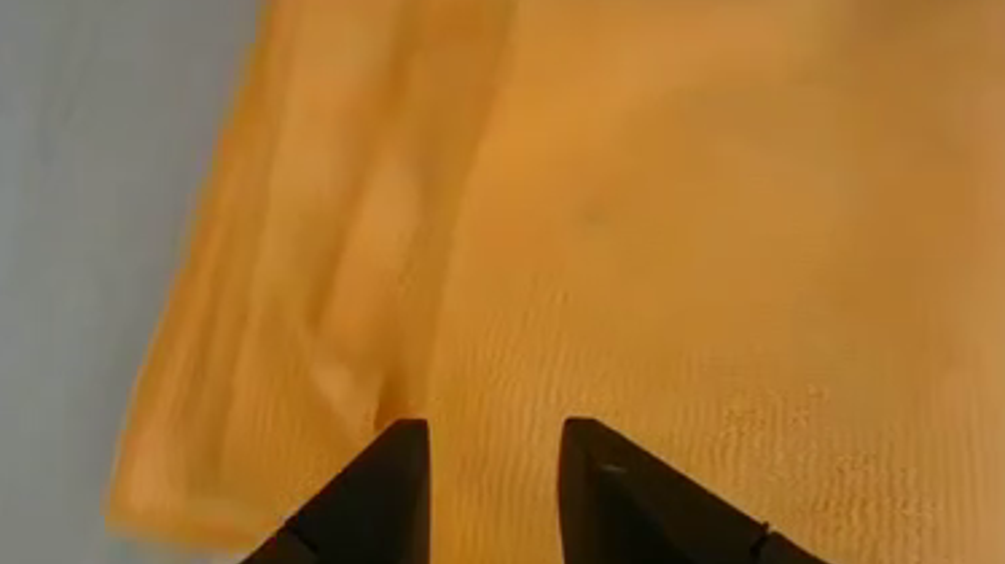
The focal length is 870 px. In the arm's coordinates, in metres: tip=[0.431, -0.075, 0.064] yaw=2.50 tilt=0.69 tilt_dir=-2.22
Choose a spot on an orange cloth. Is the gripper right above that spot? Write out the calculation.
Orange cloth: pixel (624, 186)
Going straight down, the gripper lands at: (466, 525)
Error right in the image ≈ 0.034 m
Error up in the image ≈ 0.069 m
Image right, in the arm's axes = (cos(yaw), sin(yaw)) = (cos(2.50), sin(2.50)) = (-0.801, 0.598)
Image up, in the arm's axes = (-sin(yaw), cos(yaw)) = (-0.598, -0.801)
Move = error right * image right + error up * image up = 0.034 * (-0.801, 0.598) + 0.069 * (-0.598, -0.801) = (-0.068, -0.035) m
Target = tip + move = (0.431, -0.075) + (-0.068, -0.035) = (0.363, -0.110) m
Length of the move = sqrt((-0.068)^2 + (-0.035)^2) = 0.076 m
Lined up (within 0.02 m)? 0.076 >= 0.02, so no
